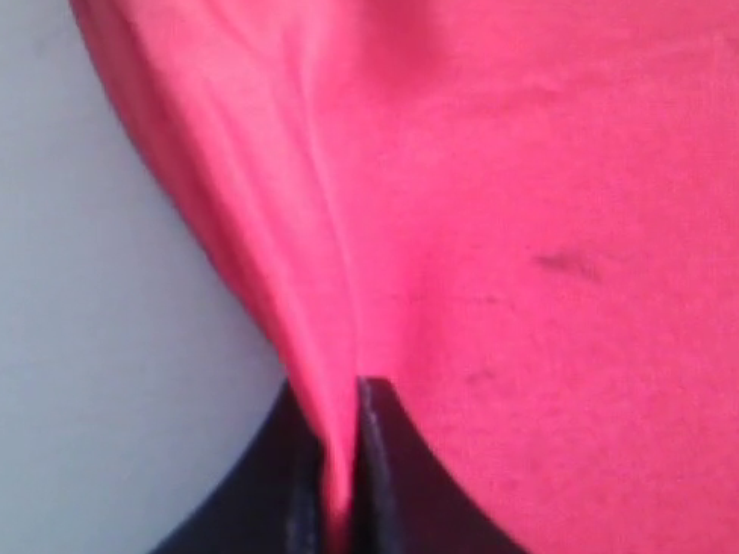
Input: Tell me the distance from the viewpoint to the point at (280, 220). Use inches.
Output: The z-distance from the camera to the point at (280, 220) is 5.6 inches.
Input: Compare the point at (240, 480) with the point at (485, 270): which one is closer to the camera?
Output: Weighing the point at (240, 480) against the point at (485, 270) for camera distance, the nearer is the point at (240, 480).
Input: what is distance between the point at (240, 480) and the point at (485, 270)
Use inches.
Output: A string stretched from the point at (240, 480) to the point at (485, 270) would measure 2.8 inches.
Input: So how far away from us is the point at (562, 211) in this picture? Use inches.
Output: The point at (562, 211) is at a depth of 5.8 inches.
